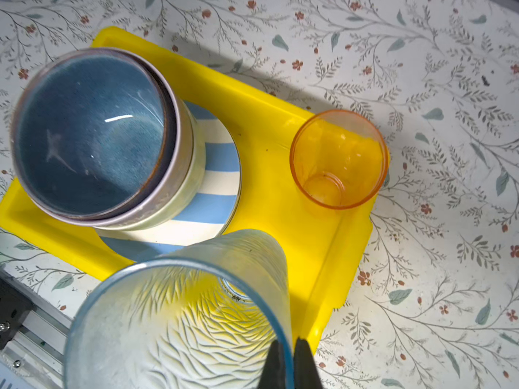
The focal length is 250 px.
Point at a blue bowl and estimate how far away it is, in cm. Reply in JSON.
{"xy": [95, 119], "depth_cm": 26.2}
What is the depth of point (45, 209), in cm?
21.2
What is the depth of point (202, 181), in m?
0.32
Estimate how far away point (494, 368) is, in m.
0.31
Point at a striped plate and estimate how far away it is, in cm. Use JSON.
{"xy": [202, 220], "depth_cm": 30.7}
